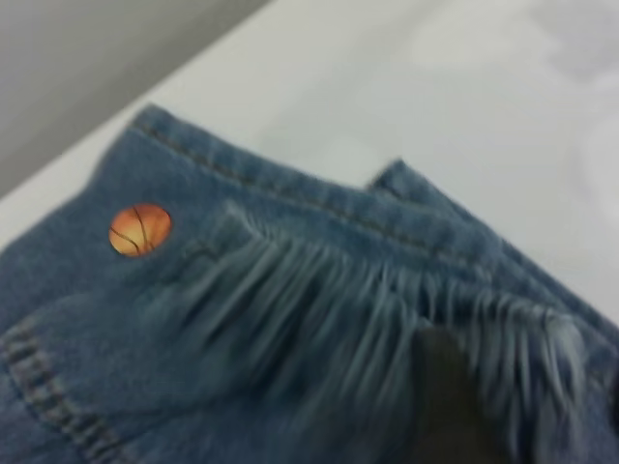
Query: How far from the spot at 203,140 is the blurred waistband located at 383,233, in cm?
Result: They're about 11.0 cm apart.
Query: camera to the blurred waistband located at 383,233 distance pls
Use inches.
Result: About 11.6 in from the camera.
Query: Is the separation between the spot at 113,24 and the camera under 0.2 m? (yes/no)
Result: No
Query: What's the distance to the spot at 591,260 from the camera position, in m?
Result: Maybe 0.278 m.
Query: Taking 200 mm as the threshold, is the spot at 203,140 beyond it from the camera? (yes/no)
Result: Yes
